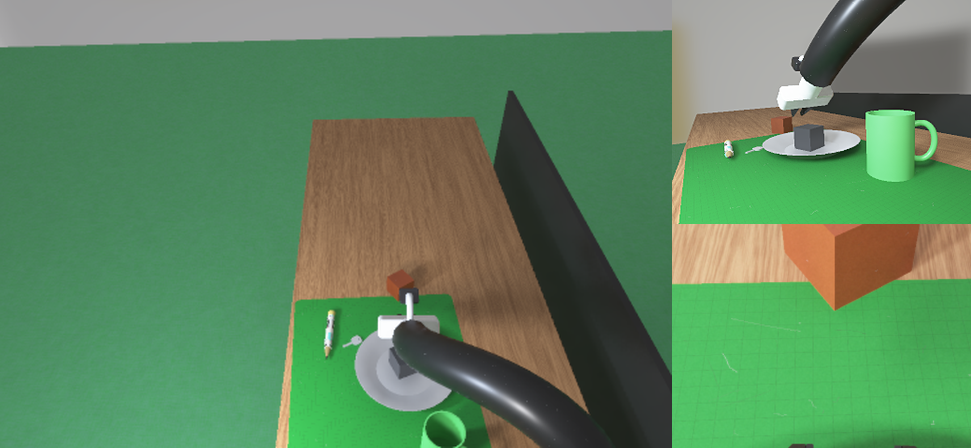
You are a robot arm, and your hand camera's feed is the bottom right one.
Q: How far from the camera would you say point (856, 361) is? Round it.
A: 24cm from the camera.
Q: Tell me the distance from the viewpoint to point (760, 352). Round it.
A: 24cm, roughly.
Q: Between point (966, 267) and point (856, 361), how far is it? Round it.
A: Estimated: 9cm.
Q: How far is point (767, 308) from me, looking through this camera? Round it.
A: About 26cm from the camera.
Q: What is the distance between the camera and point (882, 322)? Round it.
A: Looks like 25cm.
Q: What's the distance to point (677, 309) from the camera position? Round it.
A: It's roughly 26cm from the lens.
Q: Point (891, 283) — depth? Round it.
A: Approximately 27cm.
